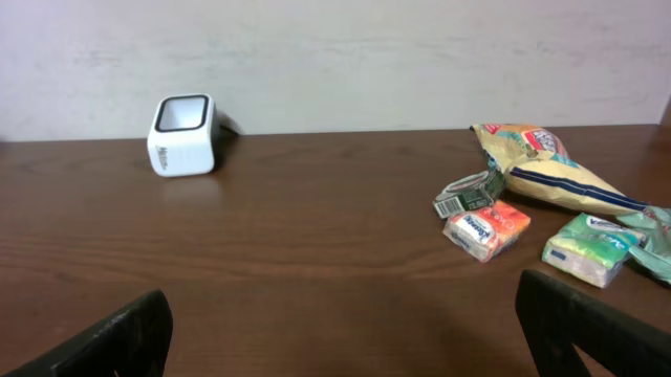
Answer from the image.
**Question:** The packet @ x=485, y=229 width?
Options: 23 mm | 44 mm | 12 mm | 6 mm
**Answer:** 44 mm

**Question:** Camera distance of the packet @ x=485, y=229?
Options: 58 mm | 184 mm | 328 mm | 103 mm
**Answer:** 328 mm

